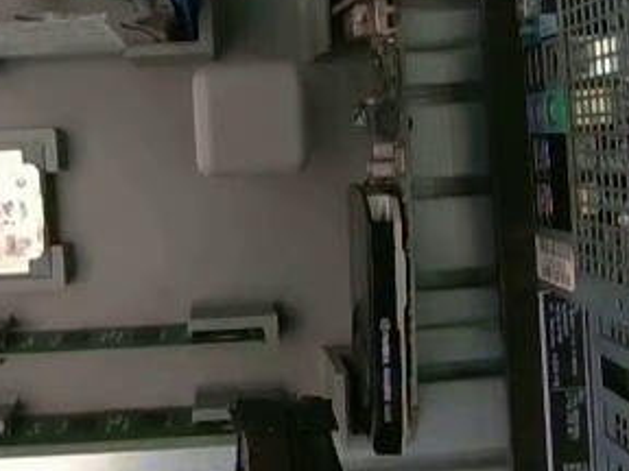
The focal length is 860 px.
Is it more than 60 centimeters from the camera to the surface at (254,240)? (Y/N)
N
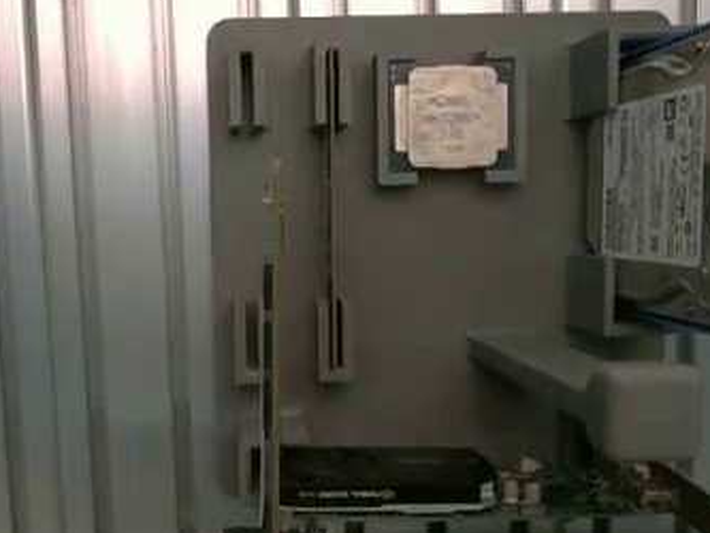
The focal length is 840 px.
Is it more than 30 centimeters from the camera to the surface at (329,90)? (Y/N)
Y
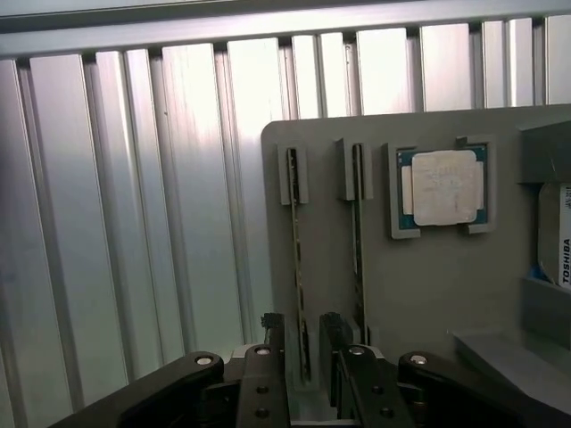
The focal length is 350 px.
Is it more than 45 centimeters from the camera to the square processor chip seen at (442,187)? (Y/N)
N
